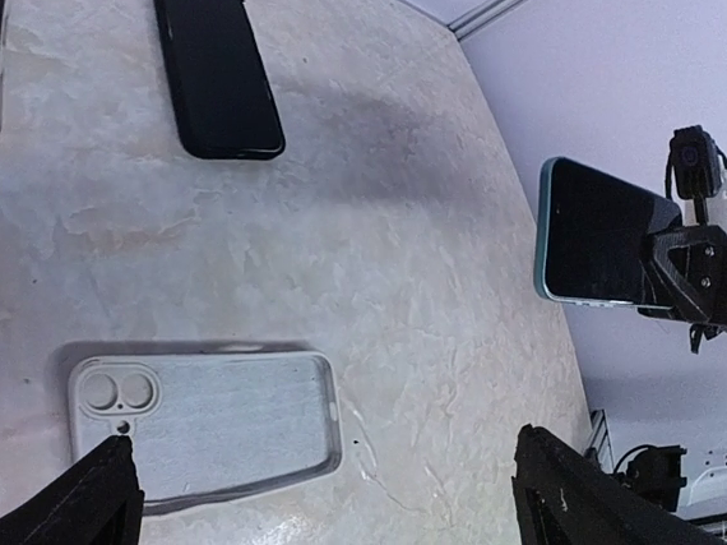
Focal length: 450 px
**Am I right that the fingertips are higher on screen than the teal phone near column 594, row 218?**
No

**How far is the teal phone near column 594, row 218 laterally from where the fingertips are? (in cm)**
right by 14.1

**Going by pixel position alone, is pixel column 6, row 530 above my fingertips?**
No

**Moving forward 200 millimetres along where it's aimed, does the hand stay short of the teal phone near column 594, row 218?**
No

